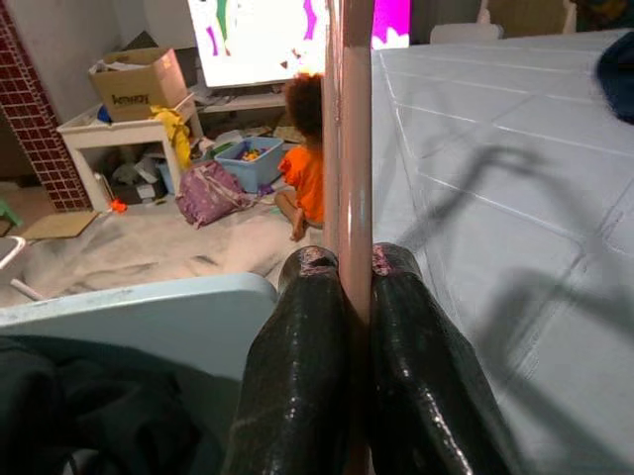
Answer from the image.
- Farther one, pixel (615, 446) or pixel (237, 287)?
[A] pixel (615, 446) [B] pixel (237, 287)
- B
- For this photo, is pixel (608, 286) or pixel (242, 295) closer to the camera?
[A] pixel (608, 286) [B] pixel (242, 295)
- A
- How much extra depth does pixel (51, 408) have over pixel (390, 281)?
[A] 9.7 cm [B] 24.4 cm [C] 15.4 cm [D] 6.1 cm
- C
